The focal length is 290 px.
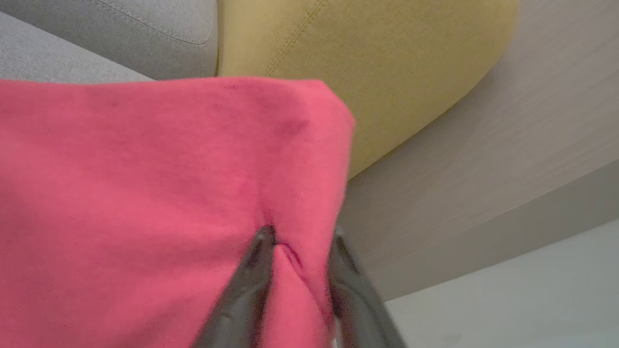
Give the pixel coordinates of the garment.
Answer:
[94,210]

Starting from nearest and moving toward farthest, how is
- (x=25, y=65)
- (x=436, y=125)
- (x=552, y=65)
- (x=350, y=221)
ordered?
(x=25, y=65) → (x=552, y=65) → (x=436, y=125) → (x=350, y=221)

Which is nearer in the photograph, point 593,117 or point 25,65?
point 25,65

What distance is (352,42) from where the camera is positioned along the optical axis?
0.38m

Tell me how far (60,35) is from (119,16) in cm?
7.2

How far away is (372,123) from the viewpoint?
48.1 cm

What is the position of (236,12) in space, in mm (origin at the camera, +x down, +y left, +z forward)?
(-262, 120, 497)

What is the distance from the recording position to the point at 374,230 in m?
0.54

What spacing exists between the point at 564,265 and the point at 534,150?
0.524 ft

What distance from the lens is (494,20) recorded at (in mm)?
401

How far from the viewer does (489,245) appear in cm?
44.0

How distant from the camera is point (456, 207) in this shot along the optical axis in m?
0.45

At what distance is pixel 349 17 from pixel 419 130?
0.24 meters

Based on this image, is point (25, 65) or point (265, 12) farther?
point (265, 12)

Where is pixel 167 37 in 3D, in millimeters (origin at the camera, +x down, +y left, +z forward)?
(-189, 198, 416)

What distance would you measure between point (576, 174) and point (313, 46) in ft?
1.16

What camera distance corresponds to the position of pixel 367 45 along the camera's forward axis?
0.38 m

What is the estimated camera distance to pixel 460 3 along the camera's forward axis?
1.213 feet
